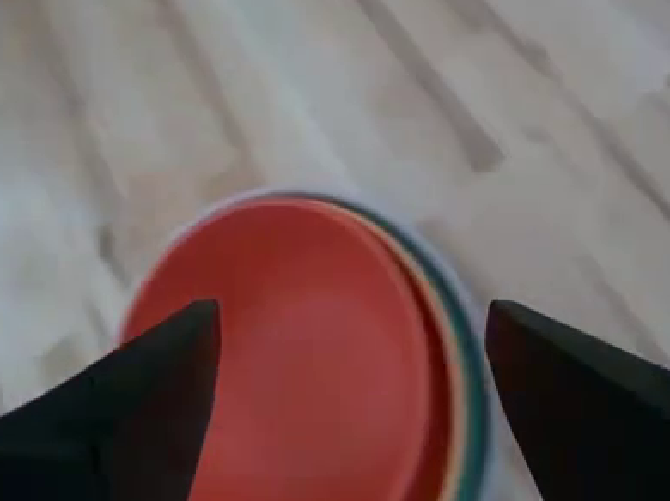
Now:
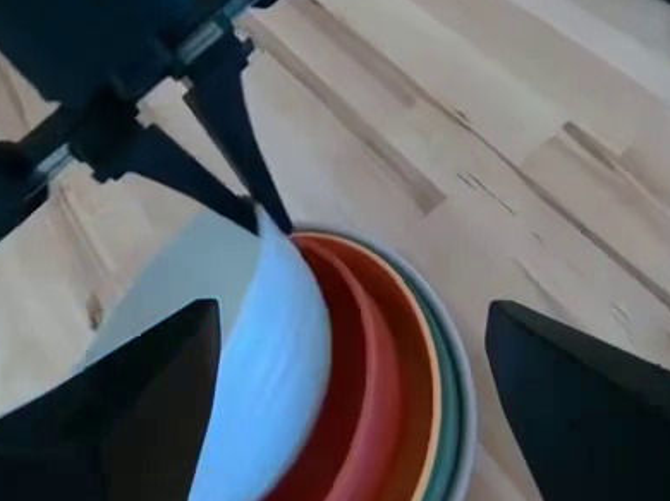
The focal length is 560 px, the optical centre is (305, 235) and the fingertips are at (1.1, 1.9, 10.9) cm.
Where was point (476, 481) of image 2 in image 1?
[501, 494]
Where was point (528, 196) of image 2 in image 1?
[608, 165]
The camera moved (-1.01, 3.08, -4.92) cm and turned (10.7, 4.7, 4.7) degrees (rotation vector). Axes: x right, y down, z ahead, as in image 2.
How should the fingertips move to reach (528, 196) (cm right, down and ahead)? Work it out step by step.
Same point in image 1: (608, 165)
Lens distortion: small
With the camera's turn undone = (608, 165) rotated by (-10.7, -4.7, -4.7) degrees = (546, 249)
Disparity in y = 249 - 196 = 53 px
Pixels from centre = 249 - 235 = 14 px
Depth = (focal length * move down - pixels from centre * move ahead) / disparity = (560 * 3.08 - 14 * (-4.92)) / 53 = (1724.8 - (-68.88)) / 53 = 1793.68 / 53 = 33.8 cm
Right of the camera = (x - centre x) * depth / focal length = (528 - 305) * 33.8 / 560 = 13.5 cm
Down from the camera = (y - centre y) * depth / focal length = (196 - 235) * 33.8 / 560 = -2.4 cm
Offset = (right, down, depth) - fingertips = (13.5, -2.4, 33.8) - (1.1, 1.9, 10.9) = (12.4, -4.3, 22.9) cm
Between the fingers? no
